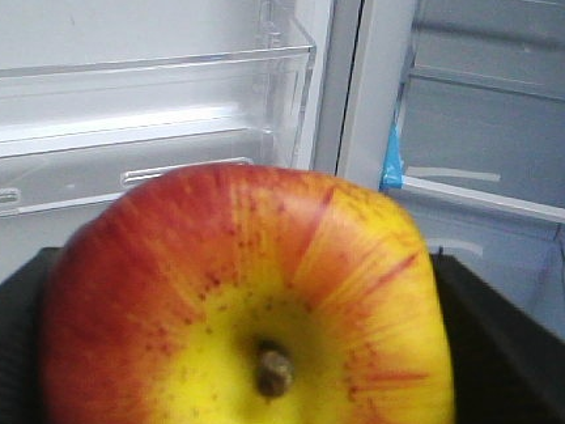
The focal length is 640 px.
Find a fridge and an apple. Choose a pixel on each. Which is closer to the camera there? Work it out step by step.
Fridge: at (311, 39), depth ~ 39.8 cm
Apple: at (242, 319), depth ~ 8.7 cm
Depths: 8.7 < 39.8
Closer to the camera: apple
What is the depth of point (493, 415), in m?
0.082
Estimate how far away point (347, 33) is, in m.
0.468
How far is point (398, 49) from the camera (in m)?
0.515
